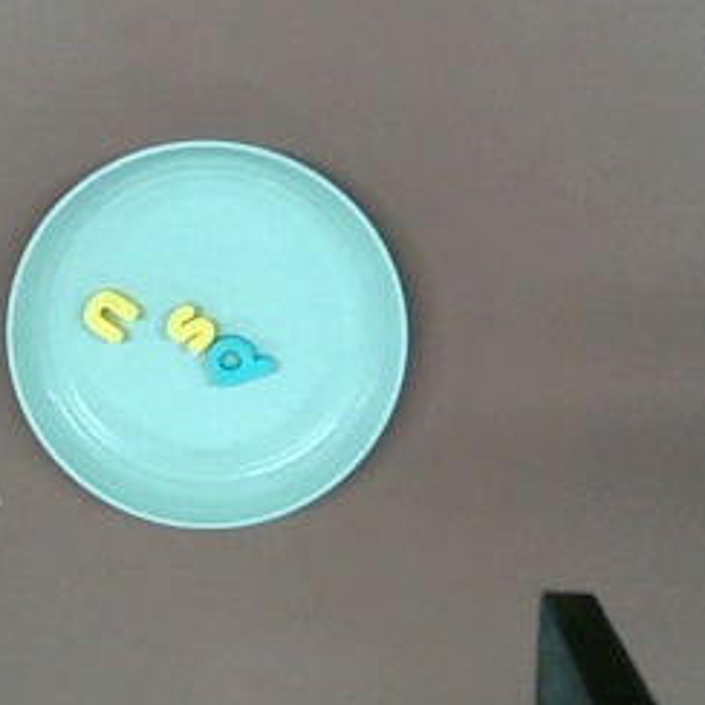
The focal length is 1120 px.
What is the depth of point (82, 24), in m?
0.557
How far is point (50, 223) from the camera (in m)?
0.546
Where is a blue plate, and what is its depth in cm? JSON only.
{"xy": [218, 414], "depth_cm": 58.1}
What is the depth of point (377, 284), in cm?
55.9
